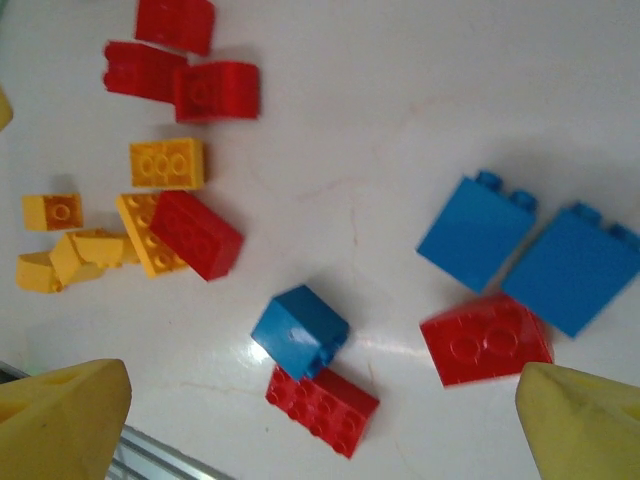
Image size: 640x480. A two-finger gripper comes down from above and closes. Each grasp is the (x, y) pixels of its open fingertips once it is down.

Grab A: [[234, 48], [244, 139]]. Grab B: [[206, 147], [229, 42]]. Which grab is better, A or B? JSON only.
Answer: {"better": "A", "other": "blocked"}

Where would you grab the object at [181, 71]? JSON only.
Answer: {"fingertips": [[232, 55], [233, 134]]}

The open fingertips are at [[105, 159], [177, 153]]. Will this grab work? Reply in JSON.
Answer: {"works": false, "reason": "finger_hits_object"}

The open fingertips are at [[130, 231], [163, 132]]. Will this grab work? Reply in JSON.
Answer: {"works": false, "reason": "blocked"}

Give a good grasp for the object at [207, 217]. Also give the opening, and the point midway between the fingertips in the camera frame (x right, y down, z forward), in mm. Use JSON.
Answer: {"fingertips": [[183, 285], [226, 186]], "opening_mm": 87, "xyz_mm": [-79, -1, 272]}

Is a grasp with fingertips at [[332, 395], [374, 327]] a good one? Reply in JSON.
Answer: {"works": false, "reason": "slips"}

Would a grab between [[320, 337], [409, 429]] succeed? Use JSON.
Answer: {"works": false, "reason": "finger_hits_object"}

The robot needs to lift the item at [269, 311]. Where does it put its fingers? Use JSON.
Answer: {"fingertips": [[269, 291], [351, 372]]}

